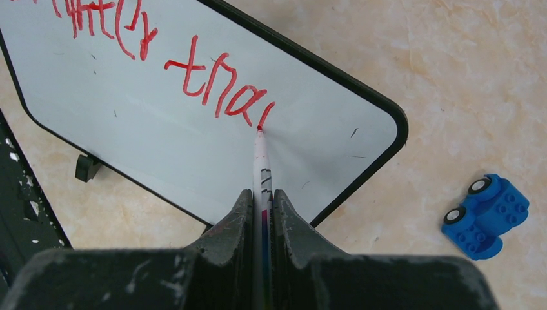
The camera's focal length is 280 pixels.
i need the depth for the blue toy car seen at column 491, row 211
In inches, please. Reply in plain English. The blue toy car seen at column 491, row 211 has a depth from the camera of 12.0 in.
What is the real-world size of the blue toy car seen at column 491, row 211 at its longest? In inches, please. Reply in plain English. Based on the photo, the length of the blue toy car seen at column 491, row 211 is estimated at 3.6 in.
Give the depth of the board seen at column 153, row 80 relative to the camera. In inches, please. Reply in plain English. Measured from the camera, the board seen at column 153, row 80 is 7.6 in away.
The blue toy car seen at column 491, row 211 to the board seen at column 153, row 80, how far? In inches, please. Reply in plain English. The distance from the blue toy car seen at column 491, row 211 to the board seen at column 153, row 80 is 14.2 in.
